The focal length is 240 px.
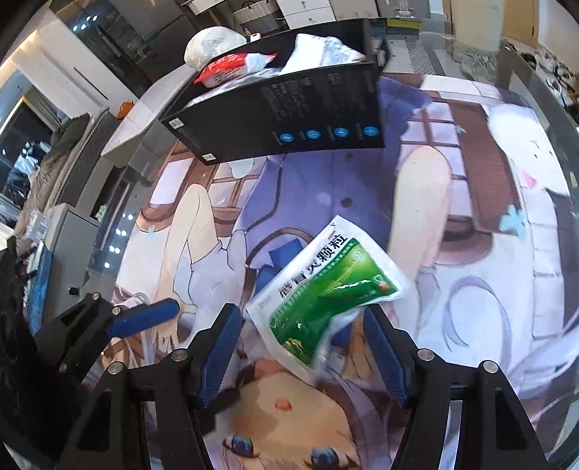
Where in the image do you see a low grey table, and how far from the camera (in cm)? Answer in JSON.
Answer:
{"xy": [136, 122], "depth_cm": 79.5}

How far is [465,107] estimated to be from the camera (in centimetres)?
15.7

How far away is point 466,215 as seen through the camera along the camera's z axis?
12.7 cm

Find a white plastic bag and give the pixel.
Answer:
(211, 46)

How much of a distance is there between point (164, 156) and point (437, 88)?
1.235 ft

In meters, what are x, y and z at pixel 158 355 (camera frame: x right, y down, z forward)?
(-0.122, 0.107, 0.173)

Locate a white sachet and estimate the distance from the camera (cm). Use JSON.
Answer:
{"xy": [322, 54], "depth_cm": 13.1}

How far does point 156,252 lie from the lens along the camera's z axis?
0.224 meters

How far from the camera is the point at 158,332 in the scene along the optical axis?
18.0 centimetres

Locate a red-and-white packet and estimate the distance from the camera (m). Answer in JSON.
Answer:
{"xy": [229, 67], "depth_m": 0.169}

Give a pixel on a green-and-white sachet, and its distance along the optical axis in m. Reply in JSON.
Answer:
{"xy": [325, 291], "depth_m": 0.137}

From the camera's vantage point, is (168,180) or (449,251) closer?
(449,251)

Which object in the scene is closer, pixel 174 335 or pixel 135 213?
pixel 174 335

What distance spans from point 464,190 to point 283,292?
0.480 feet

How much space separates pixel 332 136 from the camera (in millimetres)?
159

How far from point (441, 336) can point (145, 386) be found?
14.7cm

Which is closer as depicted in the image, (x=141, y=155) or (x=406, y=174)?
(x=406, y=174)

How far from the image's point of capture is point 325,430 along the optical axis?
0.107 meters

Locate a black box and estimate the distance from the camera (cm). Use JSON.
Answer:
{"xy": [291, 125], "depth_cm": 15.7}

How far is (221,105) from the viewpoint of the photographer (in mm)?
148

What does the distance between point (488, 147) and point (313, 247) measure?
0.560ft

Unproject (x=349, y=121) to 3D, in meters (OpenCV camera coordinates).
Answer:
(0.039, -0.077, 0.143)

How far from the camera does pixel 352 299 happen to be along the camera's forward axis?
0.130m
